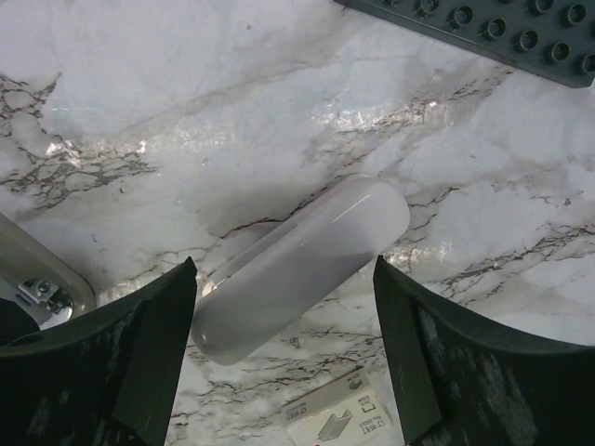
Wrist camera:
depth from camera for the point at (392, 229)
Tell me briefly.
From the viewpoint of this photo, the point at (392, 229) is 14.6 cm away.
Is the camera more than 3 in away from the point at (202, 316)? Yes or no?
Yes.
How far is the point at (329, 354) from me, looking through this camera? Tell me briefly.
The depth of the point at (329, 354) is 20.5 cm.
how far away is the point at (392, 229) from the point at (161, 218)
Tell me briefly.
The point at (392, 229) lies at a distance from the point at (161, 218) of about 11.2 cm.
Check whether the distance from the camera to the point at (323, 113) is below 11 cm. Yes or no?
No.
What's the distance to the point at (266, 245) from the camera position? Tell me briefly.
From the lens, the point at (266, 245) is about 18.6 cm away.
